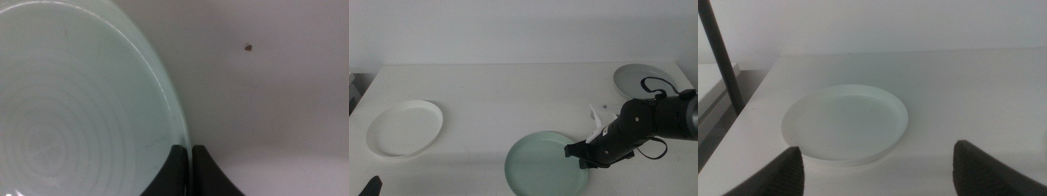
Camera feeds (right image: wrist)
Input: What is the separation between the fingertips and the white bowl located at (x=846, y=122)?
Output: 264 mm.
